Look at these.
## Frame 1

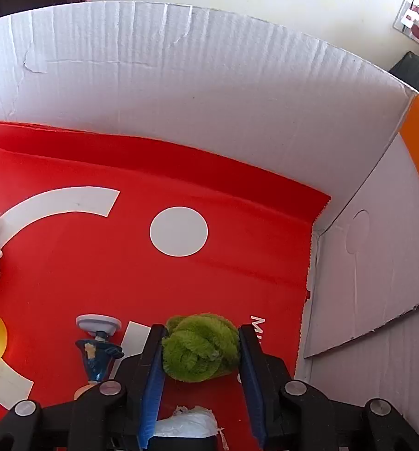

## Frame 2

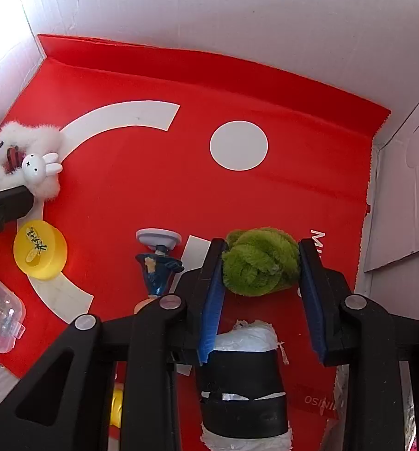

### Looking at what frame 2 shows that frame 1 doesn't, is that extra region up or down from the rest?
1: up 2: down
2

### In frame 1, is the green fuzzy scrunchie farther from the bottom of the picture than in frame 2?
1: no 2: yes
1

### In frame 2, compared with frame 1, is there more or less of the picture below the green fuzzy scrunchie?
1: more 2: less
1

